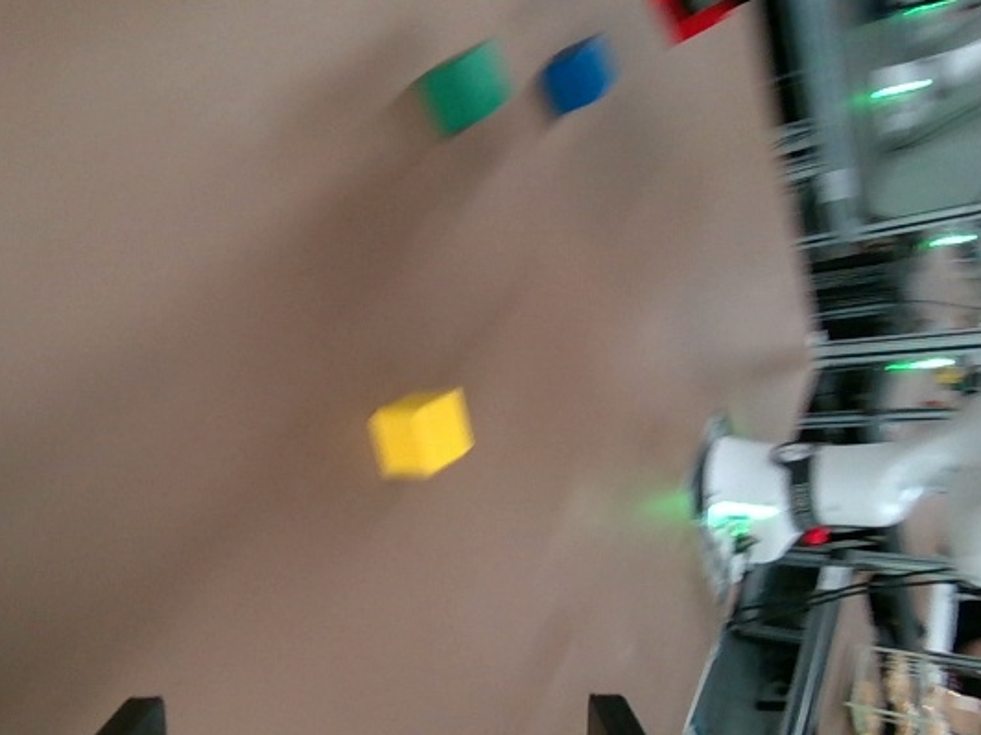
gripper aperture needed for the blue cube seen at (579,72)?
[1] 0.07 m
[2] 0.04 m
1
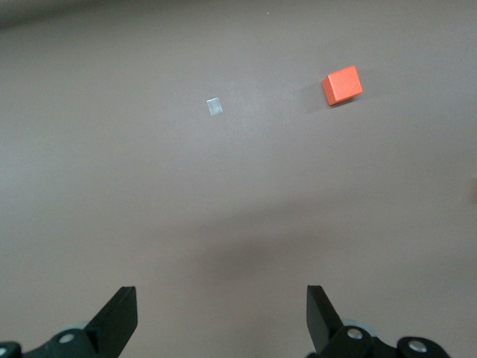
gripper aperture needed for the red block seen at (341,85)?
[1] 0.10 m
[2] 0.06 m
2
